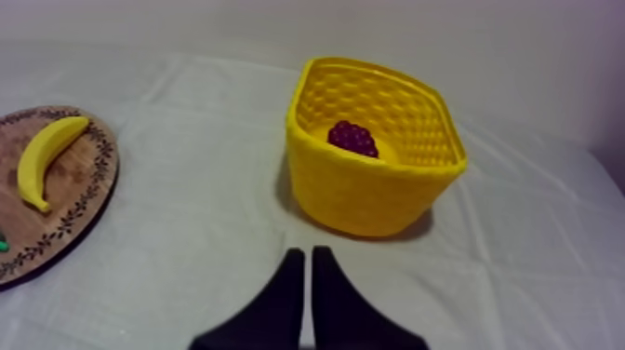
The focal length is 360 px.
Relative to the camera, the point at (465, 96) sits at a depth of 65.6 cm.
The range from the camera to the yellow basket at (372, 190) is 31.3 cm.
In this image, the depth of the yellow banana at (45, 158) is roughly 32.3 cm.
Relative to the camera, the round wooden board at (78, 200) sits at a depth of 30.8 cm.
